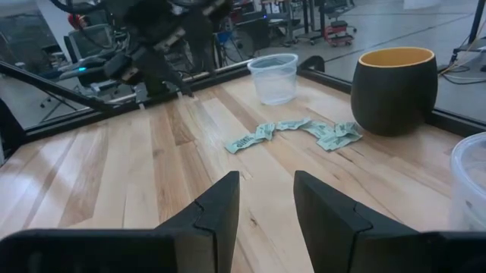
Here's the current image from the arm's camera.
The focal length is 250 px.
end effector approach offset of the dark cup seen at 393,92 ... 210 mm
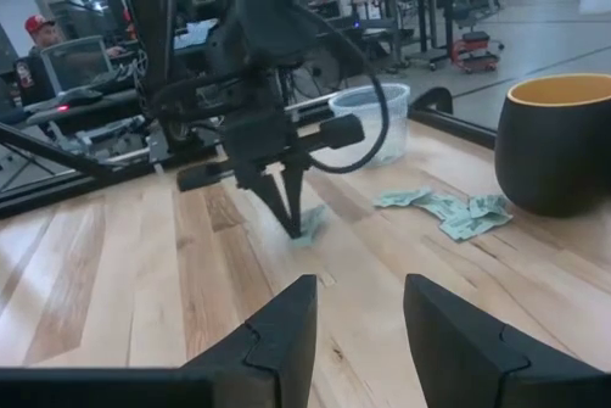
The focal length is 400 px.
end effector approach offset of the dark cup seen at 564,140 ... 210 mm
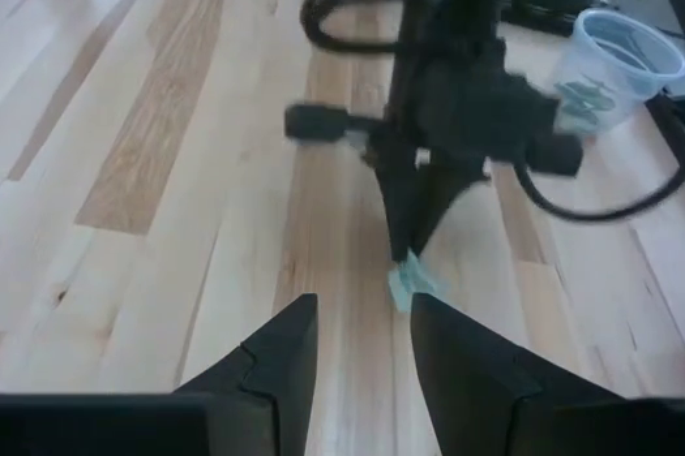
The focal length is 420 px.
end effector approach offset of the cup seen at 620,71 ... 308 mm
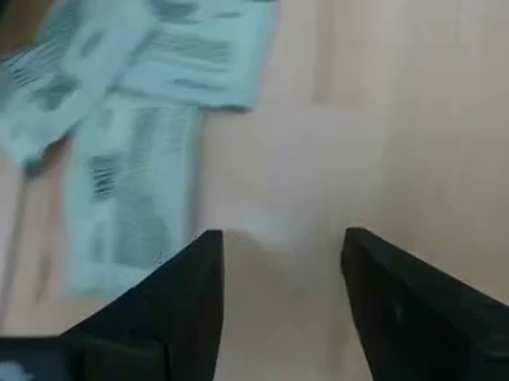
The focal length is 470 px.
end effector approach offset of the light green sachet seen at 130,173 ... 15 mm
